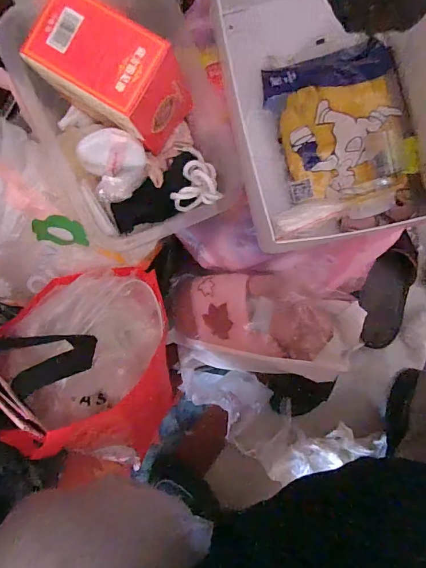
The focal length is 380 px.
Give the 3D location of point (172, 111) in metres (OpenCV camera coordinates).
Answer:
(-0.041, -0.175, 0.388)

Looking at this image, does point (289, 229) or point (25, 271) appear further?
point (25, 271)

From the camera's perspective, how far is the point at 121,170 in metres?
0.403

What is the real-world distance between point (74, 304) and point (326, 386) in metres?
0.418

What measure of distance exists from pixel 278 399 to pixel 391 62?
0.484 metres

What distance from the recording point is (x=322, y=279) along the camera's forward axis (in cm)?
51.5

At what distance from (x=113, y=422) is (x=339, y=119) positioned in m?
0.419

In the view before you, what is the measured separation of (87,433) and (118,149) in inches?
12.11

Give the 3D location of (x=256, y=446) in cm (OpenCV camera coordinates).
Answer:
(7.2, 26.6, 62.0)

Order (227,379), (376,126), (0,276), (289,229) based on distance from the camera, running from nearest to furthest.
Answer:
1. (289,229)
2. (376,126)
3. (0,276)
4. (227,379)

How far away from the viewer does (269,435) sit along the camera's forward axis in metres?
0.619

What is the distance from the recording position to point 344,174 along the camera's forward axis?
407 millimetres

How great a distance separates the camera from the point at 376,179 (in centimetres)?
40.6

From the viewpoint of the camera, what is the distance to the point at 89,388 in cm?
42.7

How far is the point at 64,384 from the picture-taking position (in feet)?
1.348

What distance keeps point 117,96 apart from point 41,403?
30.6 centimetres

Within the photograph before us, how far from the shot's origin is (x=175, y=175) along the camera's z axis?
44.4 cm

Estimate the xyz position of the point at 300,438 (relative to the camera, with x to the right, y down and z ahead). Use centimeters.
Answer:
(14.0, 24.8, 60.8)

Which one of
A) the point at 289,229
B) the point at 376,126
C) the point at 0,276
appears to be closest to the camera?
the point at 289,229

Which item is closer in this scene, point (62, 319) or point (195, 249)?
point (62, 319)

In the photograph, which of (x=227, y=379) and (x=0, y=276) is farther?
(x=227, y=379)

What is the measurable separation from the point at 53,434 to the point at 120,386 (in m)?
0.085

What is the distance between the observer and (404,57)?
0.405 m
